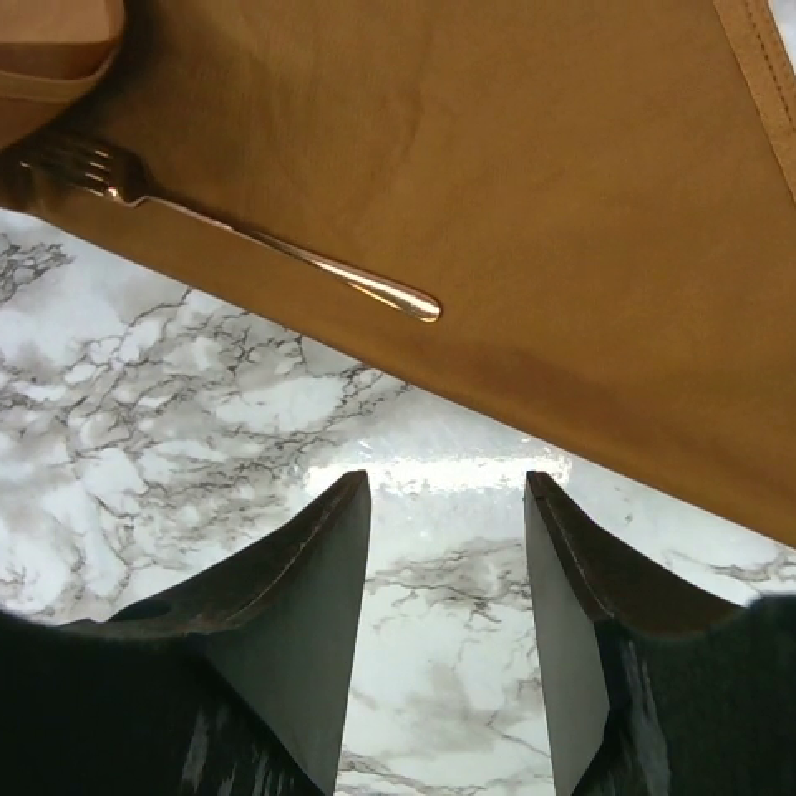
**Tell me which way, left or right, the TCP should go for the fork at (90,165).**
left

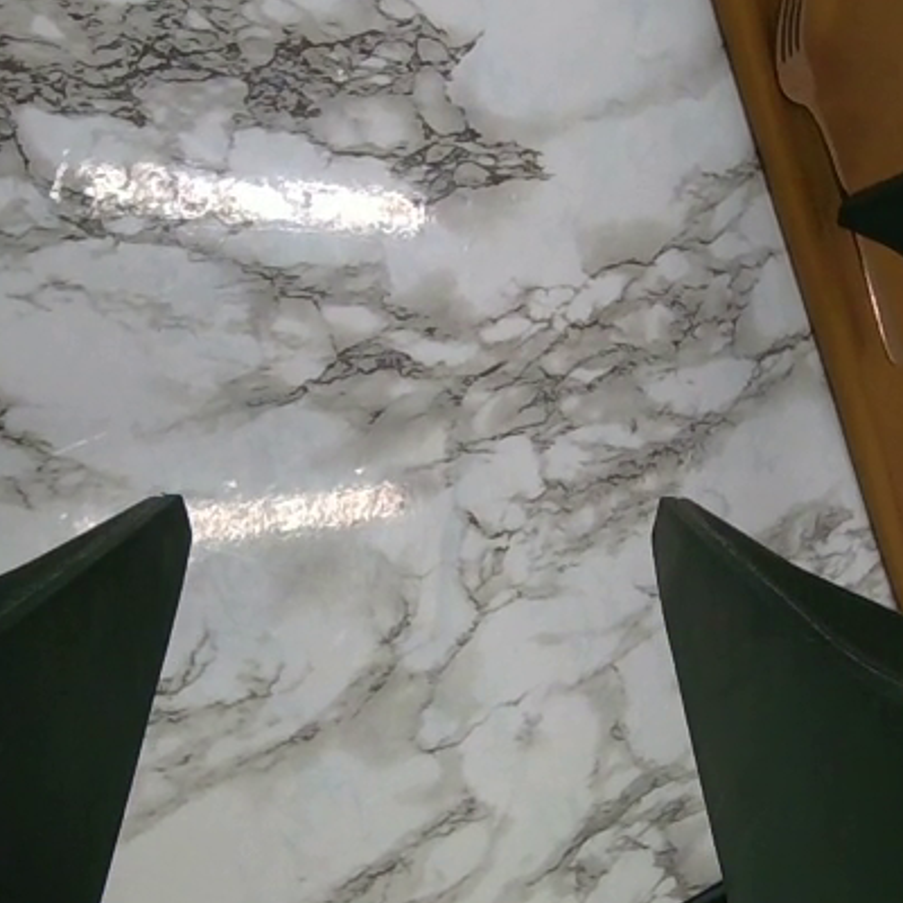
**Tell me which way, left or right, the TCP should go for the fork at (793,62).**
right

